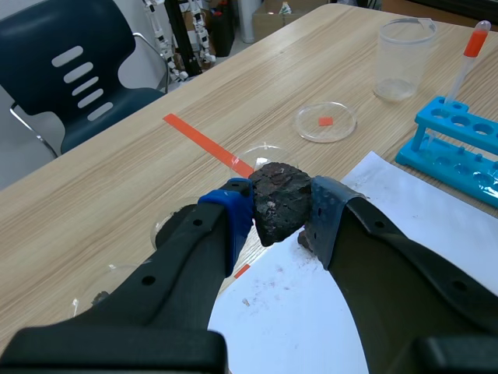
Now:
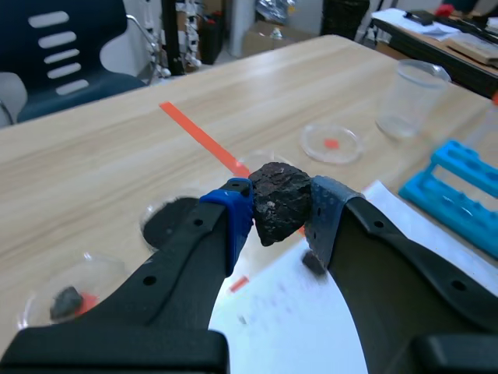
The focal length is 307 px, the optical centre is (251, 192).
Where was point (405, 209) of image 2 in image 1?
[402, 175]
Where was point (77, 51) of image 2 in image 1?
[97, 78]
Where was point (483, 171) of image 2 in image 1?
[471, 123]
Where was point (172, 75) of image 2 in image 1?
[189, 76]
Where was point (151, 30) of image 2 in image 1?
[162, 38]
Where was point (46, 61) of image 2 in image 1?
[73, 93]
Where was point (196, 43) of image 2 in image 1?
[207, 39]
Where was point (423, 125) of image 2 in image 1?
[425, 80]
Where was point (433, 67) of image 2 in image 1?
[421, 22]
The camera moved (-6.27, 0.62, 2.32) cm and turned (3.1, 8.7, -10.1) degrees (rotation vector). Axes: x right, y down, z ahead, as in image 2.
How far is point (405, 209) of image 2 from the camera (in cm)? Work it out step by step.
Match in image 1: (402, 175)
Lens distortion: small
Without the rotation = (402, 175) rotated by (-3.1, -8.7, 10.1) degrees = (347, 213)
Shift in x = 347 - 405 = -58 px
Pixels from centre = 347 - 251 = 96 px
Depth = (focal length * move right - pixels from centre * move ahead) / shift = (307 * (-6.27) - 96 * 2.32) / (-58) = (-1924.89 - 222.72) / (-58) = -2147.61 / (-58) = 37.0 cm
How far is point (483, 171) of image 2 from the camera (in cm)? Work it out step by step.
Match in image 1: (471, 123)
Lens distortion: small
Without the rotation = (471, 123) rotated by (-3.1, -8.7, 10.1) degrees = (412, 177)
Shift in x = 412 - 483 = -71 px
Pixels from centre = 412 - 251 = 161 px
Depth = (focal length * move right - pixels from centre * move ahead) / shift = (307 * (-6.27) - 161 * 2.32) / (-71) = (-1924.89 - 373.52) / (-71) = -2298.41 / (-71) = 32.4 cm
